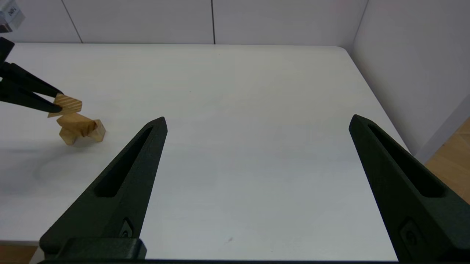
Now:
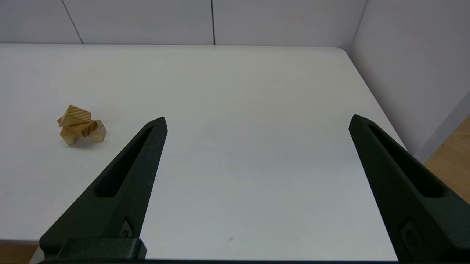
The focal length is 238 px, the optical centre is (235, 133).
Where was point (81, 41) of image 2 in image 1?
[81, 41]
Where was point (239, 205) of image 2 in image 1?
[239, 206]
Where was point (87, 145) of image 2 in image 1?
[86, 145]
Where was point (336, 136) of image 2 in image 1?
[336, 136]
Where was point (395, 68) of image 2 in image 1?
[396, 67]
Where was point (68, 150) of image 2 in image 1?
[66, 150]
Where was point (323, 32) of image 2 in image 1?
[324, 31]
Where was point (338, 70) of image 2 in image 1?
[339, 69]
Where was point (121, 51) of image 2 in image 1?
[121, 50]
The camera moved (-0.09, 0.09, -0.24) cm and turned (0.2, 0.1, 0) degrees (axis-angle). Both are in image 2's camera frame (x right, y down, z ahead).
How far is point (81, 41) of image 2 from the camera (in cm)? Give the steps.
Match in image 1: (81, 41)
Lens distortion: small
With the camera's turn undone = (81, 41) rotated by (-0.2, -0.1, 0) degrees = (81, 42)
Parallax in y = 42 - 41 = 1 px, too small to triangulate
Depth ~ 68.6 cm
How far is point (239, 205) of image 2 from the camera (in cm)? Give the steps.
Match in image 1: (239, 206)
Lens distortion: small
With the camera's turn undone = (239, 206) rotated by (-0.2, -0.1, 0) degrees = (239, 207)
Parallax in y = 207 - 205 = 2 px, too small to triangulate
Depth ~ 32.4 cm
